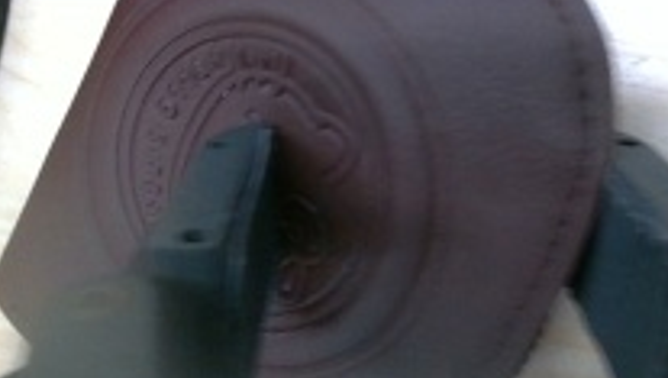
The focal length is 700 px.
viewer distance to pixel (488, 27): 95mm.
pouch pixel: (382, 24)
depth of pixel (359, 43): 101mm.
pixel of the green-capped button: No green-capped button in this image.
